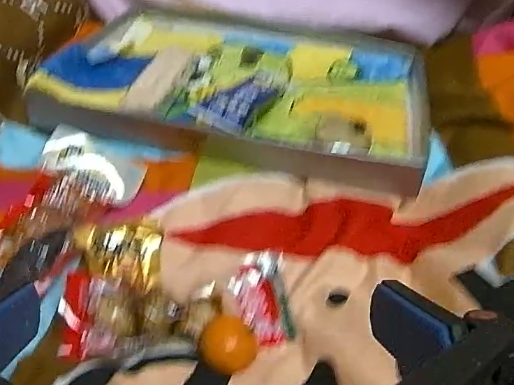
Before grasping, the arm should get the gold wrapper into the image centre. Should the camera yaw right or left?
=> Left
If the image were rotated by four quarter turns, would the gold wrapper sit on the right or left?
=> Left
